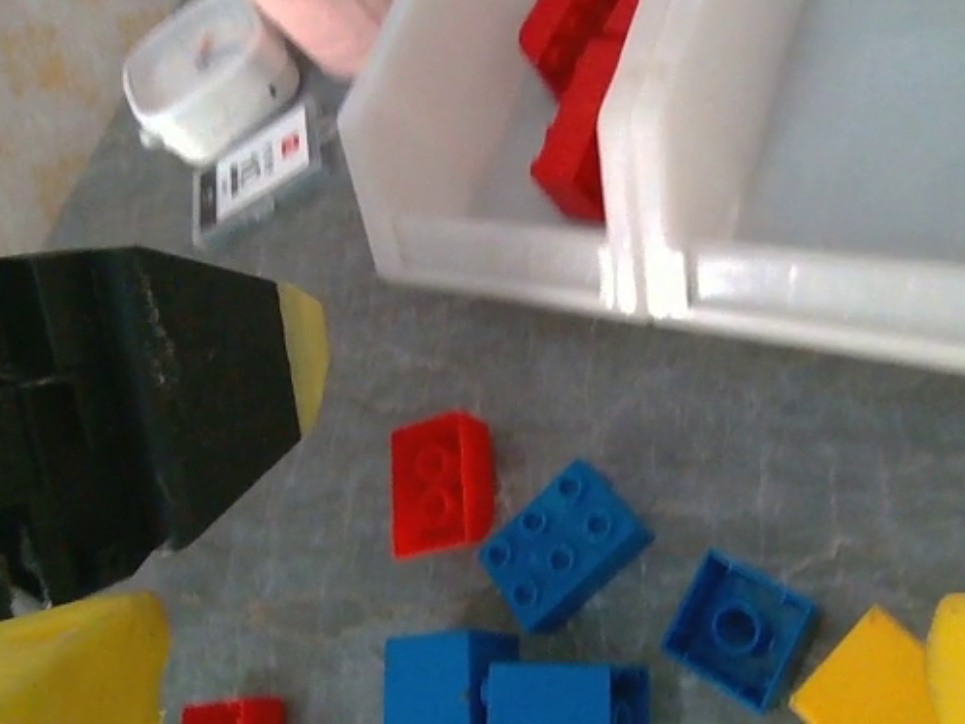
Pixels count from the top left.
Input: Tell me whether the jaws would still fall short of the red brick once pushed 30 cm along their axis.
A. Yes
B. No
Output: B
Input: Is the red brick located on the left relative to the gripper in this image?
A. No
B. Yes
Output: B
